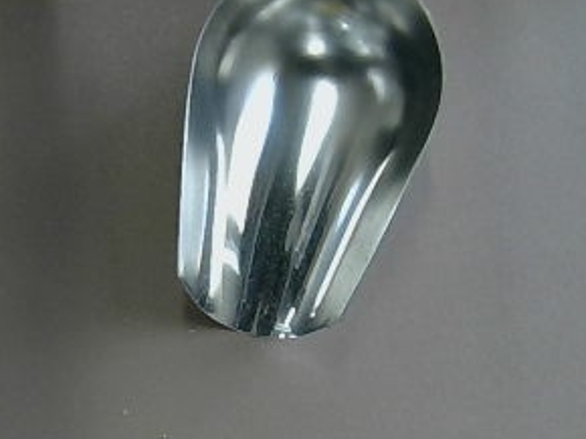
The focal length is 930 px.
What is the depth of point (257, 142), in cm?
37.3
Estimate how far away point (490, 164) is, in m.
0.399
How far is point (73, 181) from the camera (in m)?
0.398
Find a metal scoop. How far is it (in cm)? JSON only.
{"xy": [306, 166], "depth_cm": 37.4}
